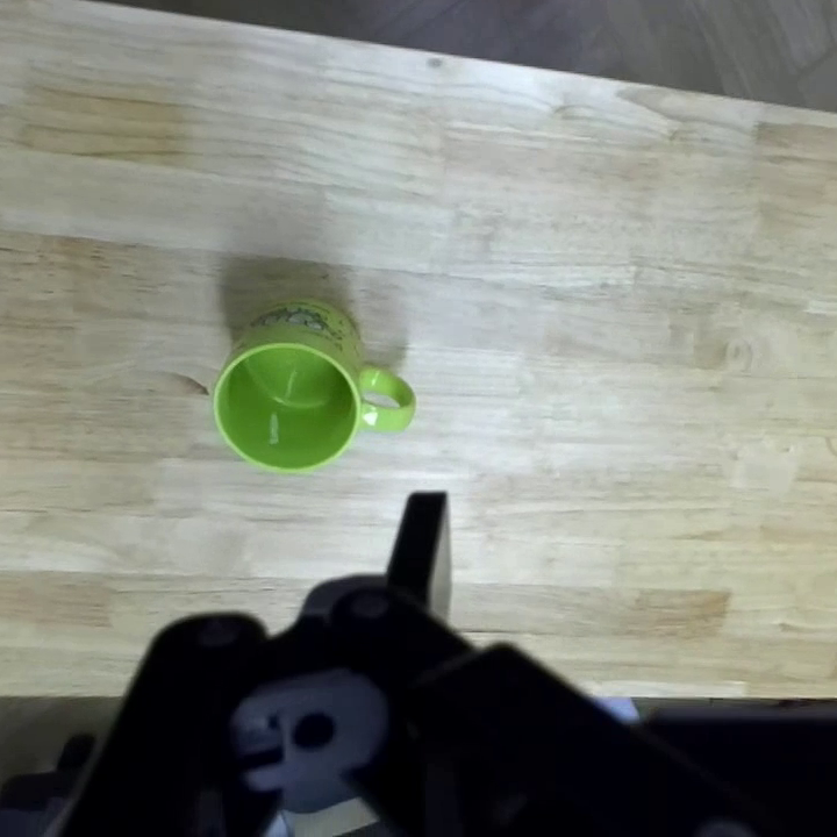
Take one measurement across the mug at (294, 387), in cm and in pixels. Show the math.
Physical size ≈ 9.3 cm
Opposite edges: (245, 330), (346, 447)
Size in pixels = √((346 − 245)² + (447 − 330)²) = 155 px
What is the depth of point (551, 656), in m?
0.74
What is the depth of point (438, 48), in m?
1.16
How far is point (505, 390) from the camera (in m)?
0.63
